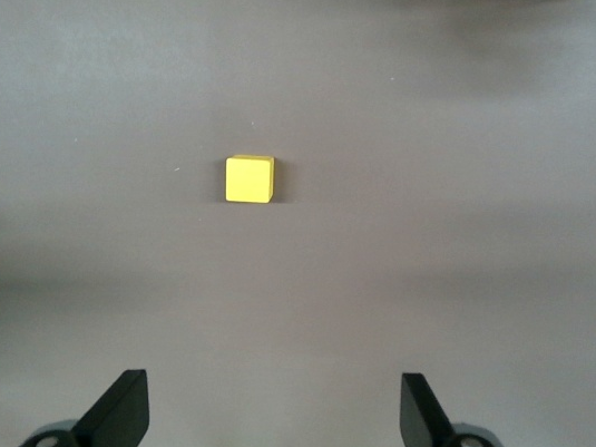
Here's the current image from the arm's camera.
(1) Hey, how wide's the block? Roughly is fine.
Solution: Best guess: 6 cm.
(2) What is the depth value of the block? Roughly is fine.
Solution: It's roughly 49 cm from the lens.
